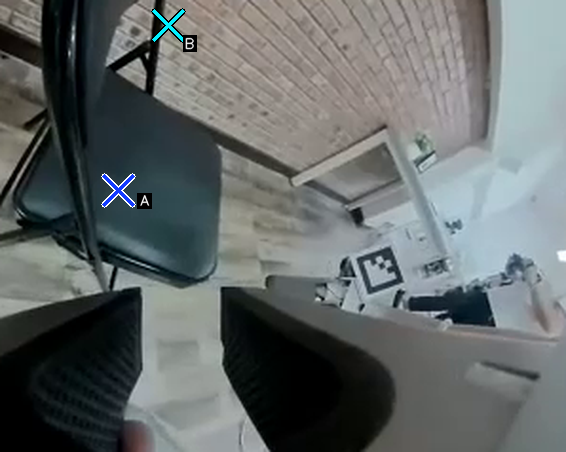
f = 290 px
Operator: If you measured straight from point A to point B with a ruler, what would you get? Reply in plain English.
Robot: They're about 26.0 inches apart.
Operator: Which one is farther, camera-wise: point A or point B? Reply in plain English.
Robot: My answer is point B.
